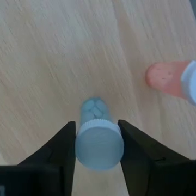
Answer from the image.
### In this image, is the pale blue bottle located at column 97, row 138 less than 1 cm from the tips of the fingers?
no

